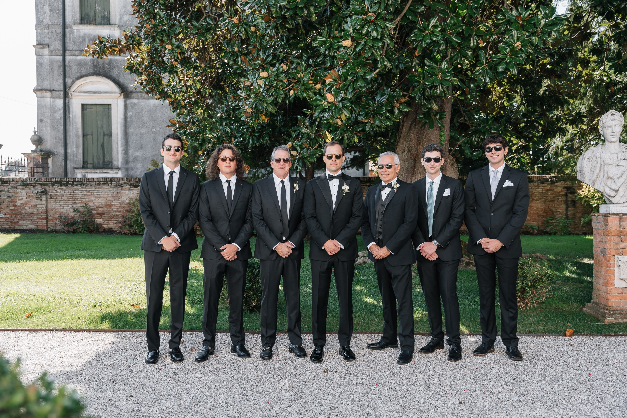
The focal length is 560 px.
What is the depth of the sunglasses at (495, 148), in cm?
470.0
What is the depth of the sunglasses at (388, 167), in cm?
469.3
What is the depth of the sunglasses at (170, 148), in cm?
457.0
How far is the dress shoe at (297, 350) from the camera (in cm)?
479.6
